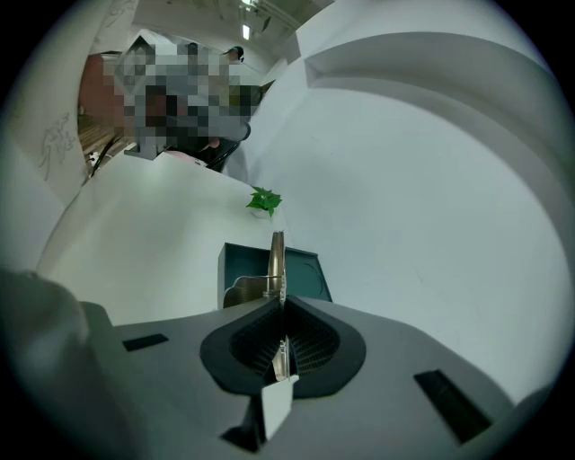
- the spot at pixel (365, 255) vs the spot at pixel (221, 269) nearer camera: The spot at pixel (221, 269).
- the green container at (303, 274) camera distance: 12.0 inches.
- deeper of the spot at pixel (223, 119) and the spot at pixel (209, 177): The spot at pixel (209, 177).
